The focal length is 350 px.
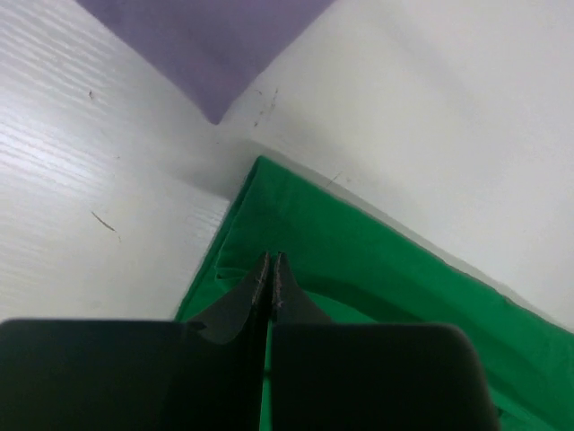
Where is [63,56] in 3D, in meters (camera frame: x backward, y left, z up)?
(-0.129, 0.083, 0.060)

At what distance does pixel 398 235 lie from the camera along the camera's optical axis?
221 millimetres

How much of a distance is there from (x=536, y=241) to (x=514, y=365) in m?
0.12

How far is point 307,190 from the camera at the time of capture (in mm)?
188

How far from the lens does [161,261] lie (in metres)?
0.19

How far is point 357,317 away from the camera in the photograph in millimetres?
232

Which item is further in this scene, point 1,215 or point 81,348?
point 1,215

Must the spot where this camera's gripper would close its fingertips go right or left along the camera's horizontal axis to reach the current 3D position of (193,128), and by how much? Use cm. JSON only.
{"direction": "left", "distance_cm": 3.5}

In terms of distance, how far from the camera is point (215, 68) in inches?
5.72

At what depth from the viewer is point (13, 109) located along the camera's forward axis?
0.437 ft

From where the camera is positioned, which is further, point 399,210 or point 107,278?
point 399,210

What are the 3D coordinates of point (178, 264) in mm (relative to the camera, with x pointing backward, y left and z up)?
(-189, 59, -25)

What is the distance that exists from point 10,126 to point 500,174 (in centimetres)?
25.9

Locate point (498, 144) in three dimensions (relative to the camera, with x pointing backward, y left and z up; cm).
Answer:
(-20.9, -12.7, 4.5)

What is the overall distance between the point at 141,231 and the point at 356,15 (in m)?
0.14

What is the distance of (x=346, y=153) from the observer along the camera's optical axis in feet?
0.60

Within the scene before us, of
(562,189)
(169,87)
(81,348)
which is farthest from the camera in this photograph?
(562,189)

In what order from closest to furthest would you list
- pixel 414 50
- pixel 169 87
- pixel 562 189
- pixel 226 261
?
pixel 169 87
pixel 414 50
pixel 226 261
pixel 562 189

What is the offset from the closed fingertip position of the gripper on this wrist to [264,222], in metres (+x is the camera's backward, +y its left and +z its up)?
(-0.038, 0.006, 0.015)

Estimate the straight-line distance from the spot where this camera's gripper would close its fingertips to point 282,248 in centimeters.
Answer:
4.8

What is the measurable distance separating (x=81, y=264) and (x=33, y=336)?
16.1 centimetres

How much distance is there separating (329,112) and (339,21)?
3.9 cm

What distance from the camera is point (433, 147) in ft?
0.65

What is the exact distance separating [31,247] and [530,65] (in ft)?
0.88

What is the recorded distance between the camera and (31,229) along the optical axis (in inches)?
6.23

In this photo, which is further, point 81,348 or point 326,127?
point 326,127

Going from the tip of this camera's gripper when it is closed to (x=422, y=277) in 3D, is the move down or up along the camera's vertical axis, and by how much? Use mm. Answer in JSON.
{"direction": "down", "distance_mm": 24}
